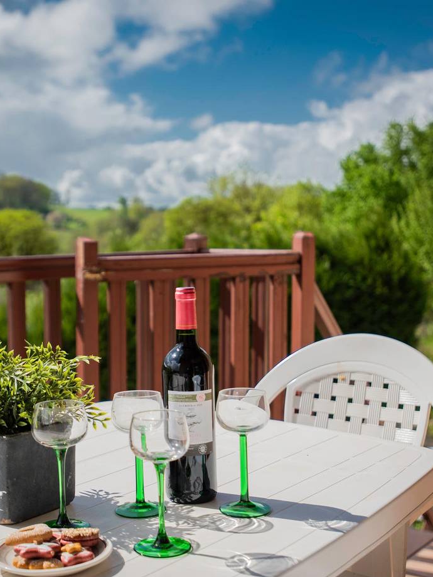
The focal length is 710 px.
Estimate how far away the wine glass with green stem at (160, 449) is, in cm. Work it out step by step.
Endpoints: (158, 410), (163, 557)
Actual span ≈ 17.7 cm
Apparent span = √((163 − 158)² + (557 − 410)²) = 147 px
Distance = focal length × actual span ÷ apparent span = 710 × 17.7 ÷ 147 = 85.5 cm
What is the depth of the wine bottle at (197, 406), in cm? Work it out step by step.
Endpoints: (186, 286), (189, 503)
Actual span ≈ 30.6 cm
Apparent span = √((189 − 186)² + (503 − 286)²) = 217 px
Distance = focal length × actual span ÷ apparent span = 710 × 30.6 ÷ 217 = 100.1 cm
